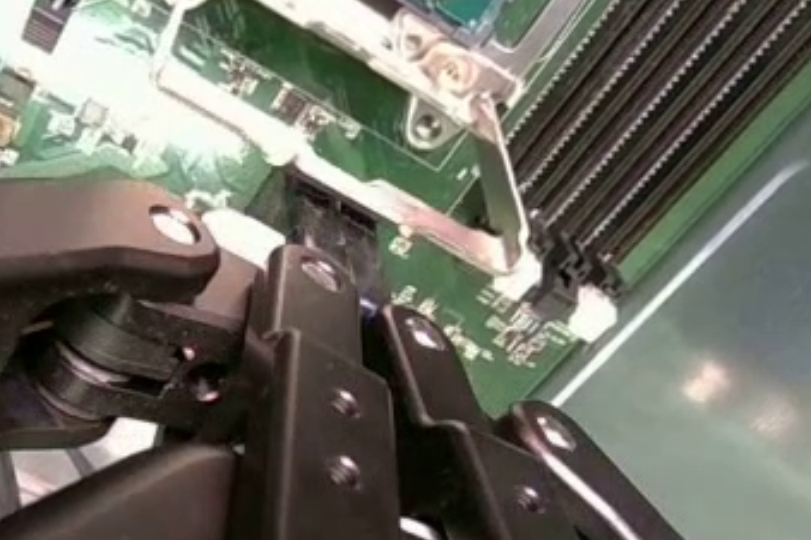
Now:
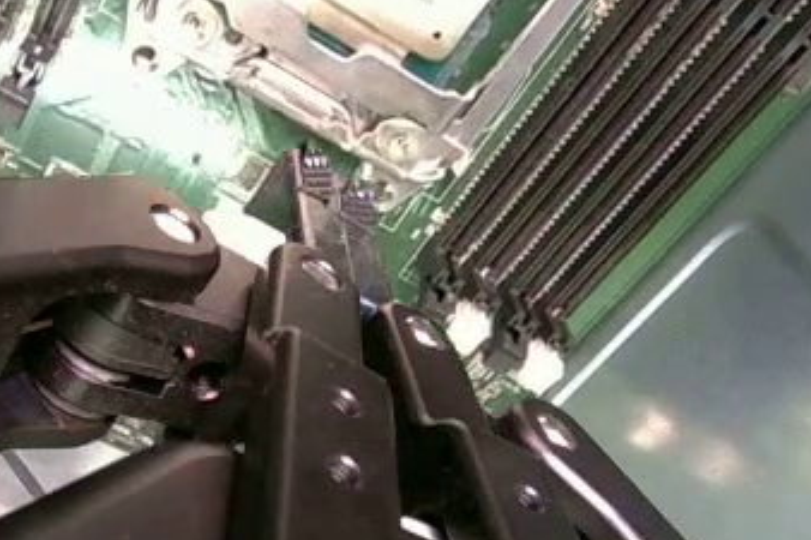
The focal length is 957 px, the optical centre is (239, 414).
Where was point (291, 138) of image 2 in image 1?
[335, 68]
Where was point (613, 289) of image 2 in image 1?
[666, 233]
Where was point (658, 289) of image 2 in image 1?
[715, 232]
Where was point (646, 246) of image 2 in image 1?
[703, 186]
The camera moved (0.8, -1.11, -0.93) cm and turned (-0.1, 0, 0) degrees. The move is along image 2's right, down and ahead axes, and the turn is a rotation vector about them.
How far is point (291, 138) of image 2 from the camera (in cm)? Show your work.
In image 1: (335, 68)
Lens distortion: small
Without the rotation = (335, 68) rotated by (0.1, 0, 0) degrees = (335, 66)
Disparity in y = 66 - 138 = -72 px
Pixels from centre = 66 - 414 = -348 px
Depth = (focal length × move down - pixels from centre × move ahead) / disparity = (957 × (-1.11) - (-348) × (-0.93)) / (-72) = (-1062.27 - 323.64) / (-72) = -1385.91 / (-72) = 19.2 cm
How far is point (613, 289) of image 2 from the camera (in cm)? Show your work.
In image 1: (666, 233)
Lens distortion: small
Without the rotation = (666, 233) rotated by (0.1, 0, 0) degrees = (666, 231)
Disparity in y = 231 - 289 = -58 px
Pixels from centre = 231 - 414 = -183 px
Depth = (focal length × move down - pixels from centre × move ahead) / disparity = (957 × (-1.11) - (-183) × (-0.93)) / (-58) = (-1062.27 - 170.19) / (-58) = -1232.46 / (-58) = 21.2 cm
